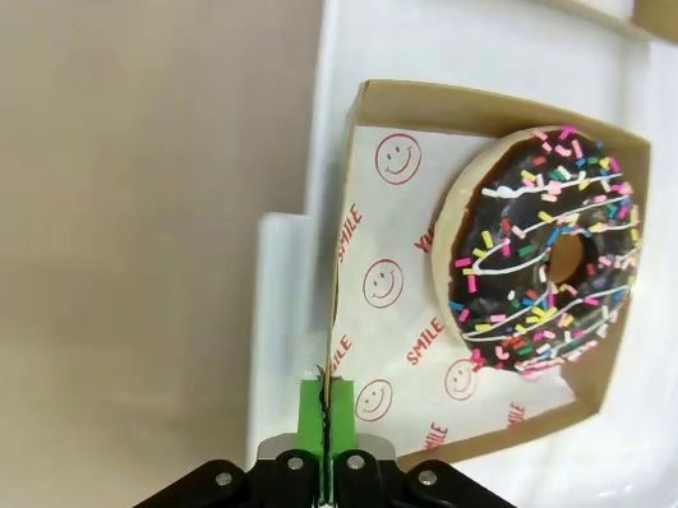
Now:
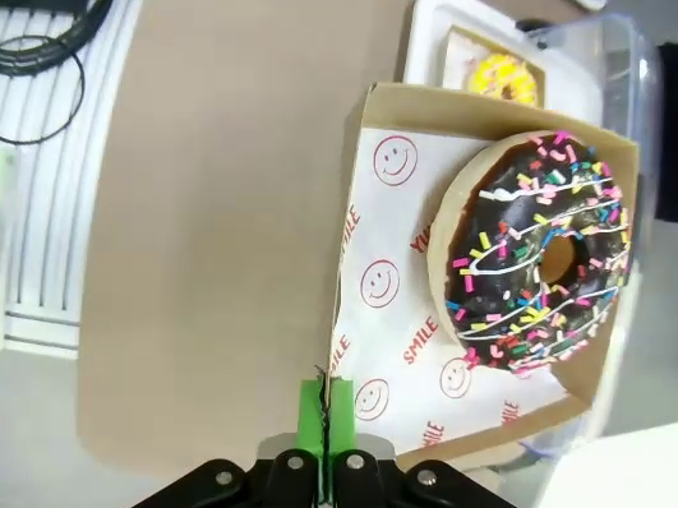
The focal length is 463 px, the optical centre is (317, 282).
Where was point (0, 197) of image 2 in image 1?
out of view
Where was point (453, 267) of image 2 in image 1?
moved
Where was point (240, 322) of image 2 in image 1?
[36, 396]
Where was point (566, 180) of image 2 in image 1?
moved
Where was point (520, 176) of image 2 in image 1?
moved
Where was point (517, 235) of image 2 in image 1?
moved
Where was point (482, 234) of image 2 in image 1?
moved
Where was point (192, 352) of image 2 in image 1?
out of view
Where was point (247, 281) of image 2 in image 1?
[28, 323]
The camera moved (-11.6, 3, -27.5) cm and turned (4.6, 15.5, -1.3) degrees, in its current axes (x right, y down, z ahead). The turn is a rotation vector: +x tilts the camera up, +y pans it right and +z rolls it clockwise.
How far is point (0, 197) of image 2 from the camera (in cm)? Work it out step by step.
Same point in image 1: out of view, so can't triangulate
Depth: about 43.2 cm
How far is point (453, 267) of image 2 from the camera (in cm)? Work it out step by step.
Same point in image 1: it moved, so can't triangulate
Depth: about 15.5 cm
